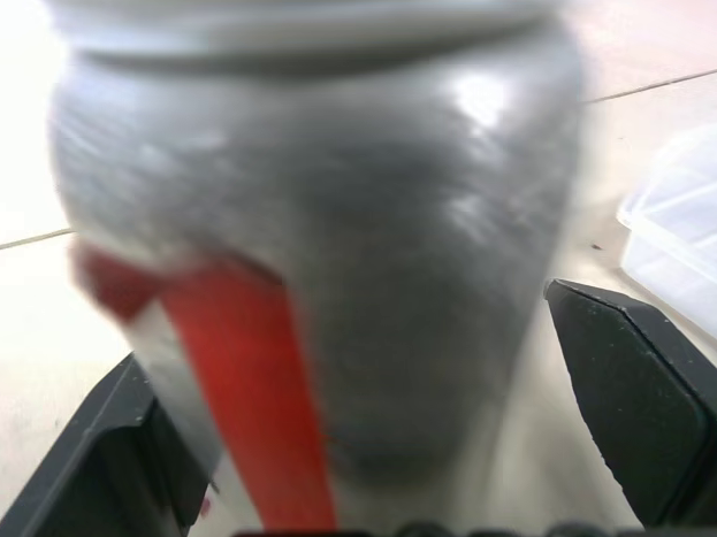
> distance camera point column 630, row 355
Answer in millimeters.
The camera sees point column 630, row 355 at a depth of 72 mm.
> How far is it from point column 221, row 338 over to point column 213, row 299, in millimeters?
The Euclidean distance from point column 221, row 338 to point column 213, row 299 measures 20 mm.
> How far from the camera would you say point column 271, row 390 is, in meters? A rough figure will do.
The depth of point column 271, row 390 is 0.10 m.
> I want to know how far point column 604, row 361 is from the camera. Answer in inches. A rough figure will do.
From the lens, point column 604, row 361 is about 3 in away.
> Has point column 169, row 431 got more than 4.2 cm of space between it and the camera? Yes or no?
Yes
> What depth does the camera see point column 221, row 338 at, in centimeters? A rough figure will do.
The camera is separated from point column 221, row 338 by 10 cm.
